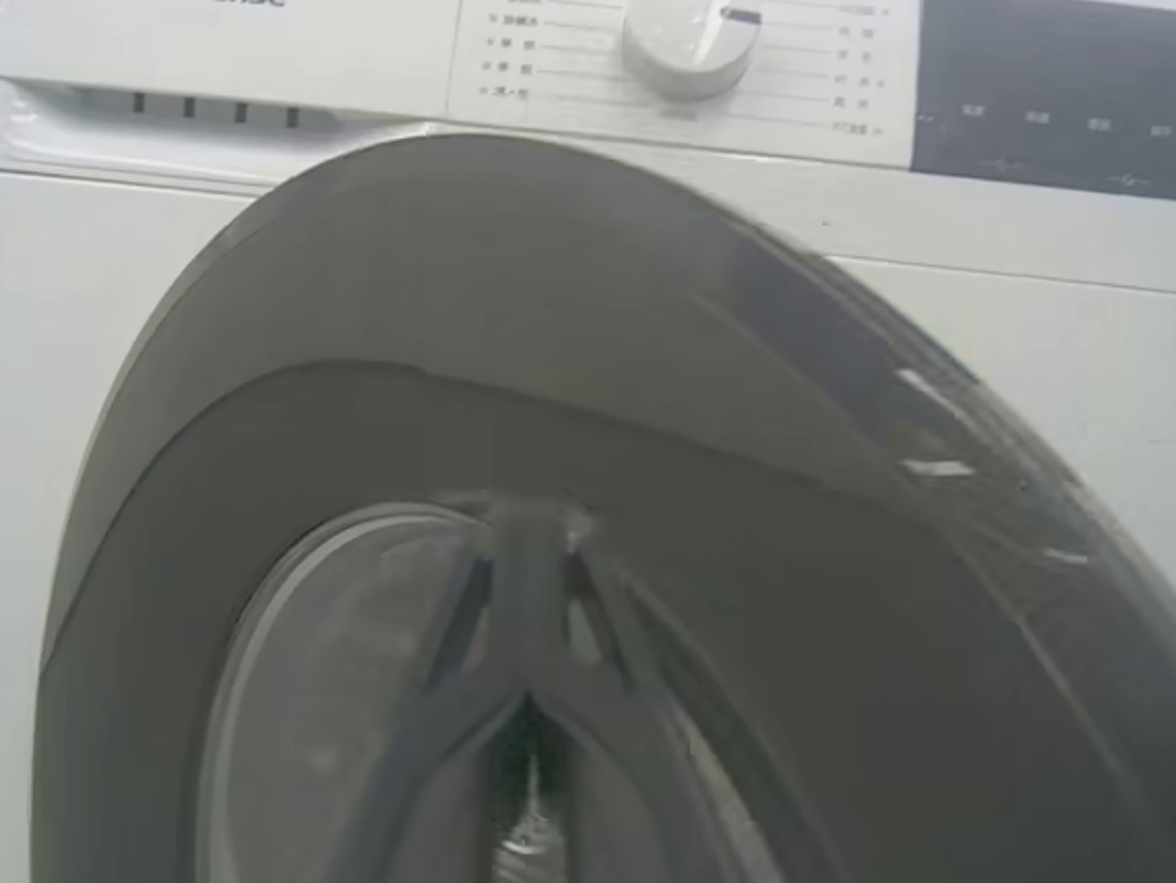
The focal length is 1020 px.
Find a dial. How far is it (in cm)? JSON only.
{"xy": [691, 19], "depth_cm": 41.5}
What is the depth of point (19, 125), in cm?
42.8
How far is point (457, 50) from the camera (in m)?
0.426
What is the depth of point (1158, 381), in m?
0.416
